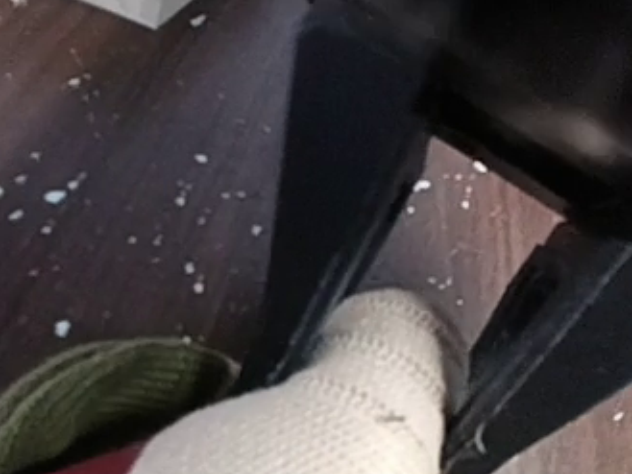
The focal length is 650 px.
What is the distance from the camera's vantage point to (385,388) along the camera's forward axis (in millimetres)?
91

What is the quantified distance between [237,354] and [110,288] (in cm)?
3.4

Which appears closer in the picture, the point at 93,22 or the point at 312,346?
the point at 312,346

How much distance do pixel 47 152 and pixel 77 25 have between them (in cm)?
6.6

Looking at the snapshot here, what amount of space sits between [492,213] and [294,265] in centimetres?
13.0

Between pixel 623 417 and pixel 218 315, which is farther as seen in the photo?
pixel 623 417

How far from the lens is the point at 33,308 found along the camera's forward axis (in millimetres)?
136

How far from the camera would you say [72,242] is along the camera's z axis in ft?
0.496

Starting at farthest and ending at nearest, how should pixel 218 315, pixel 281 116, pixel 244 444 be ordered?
pixel 281 116 → pixel 218 315 → pixel 244 444

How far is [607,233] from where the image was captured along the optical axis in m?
0.087

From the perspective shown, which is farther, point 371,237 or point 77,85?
point 77,85

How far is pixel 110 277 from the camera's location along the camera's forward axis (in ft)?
0.487

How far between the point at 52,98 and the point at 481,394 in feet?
0.494

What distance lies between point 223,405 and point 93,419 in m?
0.040

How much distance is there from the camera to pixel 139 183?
0.171m

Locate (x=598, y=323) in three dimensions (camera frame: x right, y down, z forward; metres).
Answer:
(0.039, 0.011, 0.083)

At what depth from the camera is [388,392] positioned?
9.1cm

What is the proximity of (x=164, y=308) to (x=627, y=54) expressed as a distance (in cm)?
12.4

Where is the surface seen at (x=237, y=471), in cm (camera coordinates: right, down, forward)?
(-1.0, 2.9, 7.6)

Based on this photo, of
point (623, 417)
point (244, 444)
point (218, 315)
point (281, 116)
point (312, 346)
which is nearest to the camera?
point (244, 444)

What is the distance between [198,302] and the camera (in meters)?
0.152

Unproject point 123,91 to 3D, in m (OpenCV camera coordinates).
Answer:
(-0.060, -0.046, 0.193)

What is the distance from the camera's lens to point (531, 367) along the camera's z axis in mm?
89
